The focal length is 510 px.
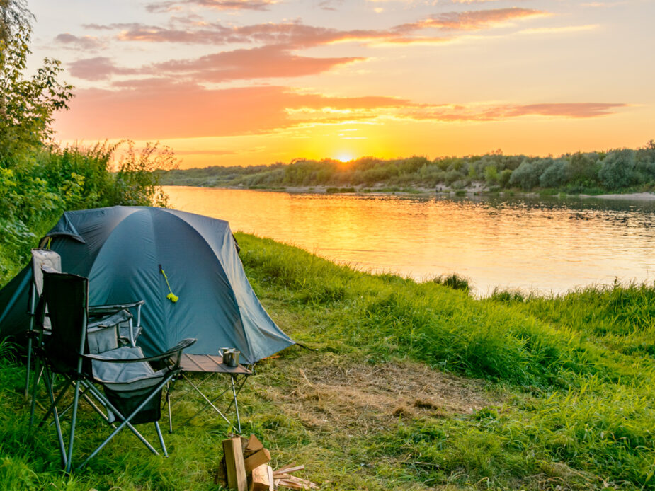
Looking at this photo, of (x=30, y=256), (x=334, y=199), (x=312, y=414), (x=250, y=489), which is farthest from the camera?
(x=334, y=199)

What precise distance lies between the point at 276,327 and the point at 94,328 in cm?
233

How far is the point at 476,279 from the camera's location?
14.9m

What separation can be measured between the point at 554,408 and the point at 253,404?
2.47 metres

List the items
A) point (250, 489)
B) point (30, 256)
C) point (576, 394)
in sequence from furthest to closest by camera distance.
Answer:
point (30, 256) → point (576, 394) → point (250, 489)

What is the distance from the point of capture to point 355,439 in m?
3.83

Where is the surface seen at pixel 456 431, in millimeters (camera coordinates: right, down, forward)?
(971, 1401, 3883)

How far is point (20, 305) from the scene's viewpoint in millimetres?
4492

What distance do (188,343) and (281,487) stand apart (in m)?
1.03

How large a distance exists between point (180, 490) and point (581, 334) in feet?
20.4

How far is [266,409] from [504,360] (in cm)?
267

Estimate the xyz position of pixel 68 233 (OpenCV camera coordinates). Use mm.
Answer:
(-2491, -113, 4883)

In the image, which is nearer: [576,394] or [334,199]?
[576,394]

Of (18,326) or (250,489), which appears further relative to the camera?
(18,326)

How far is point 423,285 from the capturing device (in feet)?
32.0

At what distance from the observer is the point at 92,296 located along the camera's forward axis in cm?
467

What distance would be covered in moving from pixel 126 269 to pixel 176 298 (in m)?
0.56

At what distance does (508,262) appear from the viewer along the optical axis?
18.4 meters

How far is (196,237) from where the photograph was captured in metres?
5.24

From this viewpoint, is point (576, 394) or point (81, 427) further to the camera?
point (576, 394)

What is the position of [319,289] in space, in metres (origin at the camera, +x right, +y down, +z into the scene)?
(-0.13, 0.70, 8.26)

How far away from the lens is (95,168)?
11.7 meters

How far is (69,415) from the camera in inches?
137
